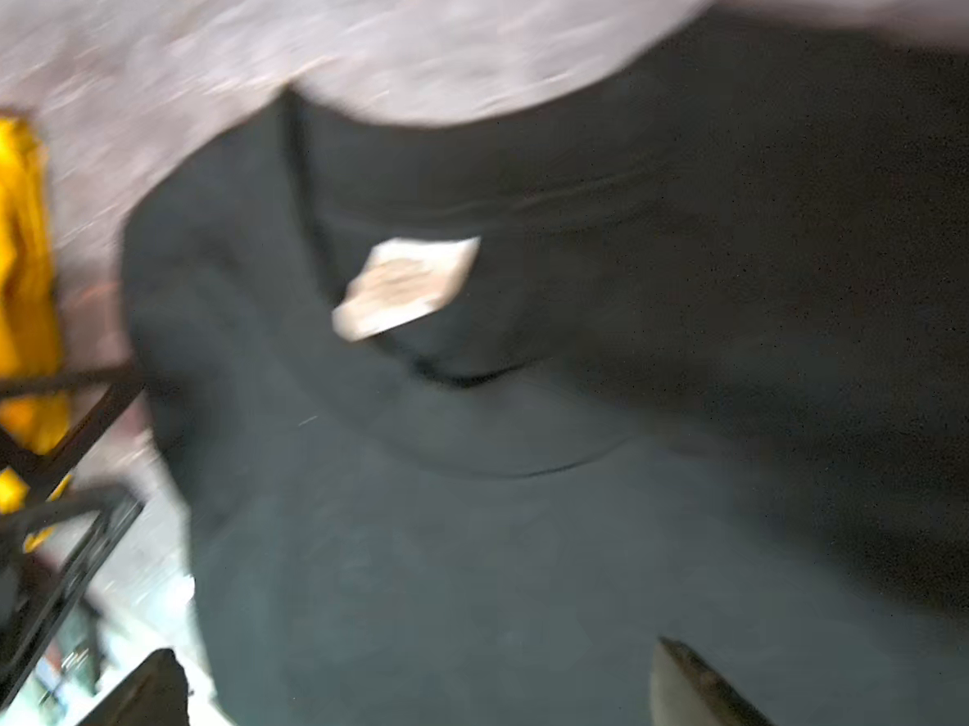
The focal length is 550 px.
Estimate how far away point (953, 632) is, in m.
0.114
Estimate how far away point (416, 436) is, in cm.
18.1
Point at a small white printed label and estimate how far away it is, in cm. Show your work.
Location: (410, 279)
Endpoints: (390, 240), (419, 317)
Apparent span = sqrt((419 - 390)^2 + (317 - 240)^2) = 82 px
True span: about 2.5 cm
Depth = focal length * true span / apparent span = 550 * 2.5 / 82 = 16.8 cm
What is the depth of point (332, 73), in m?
0.180
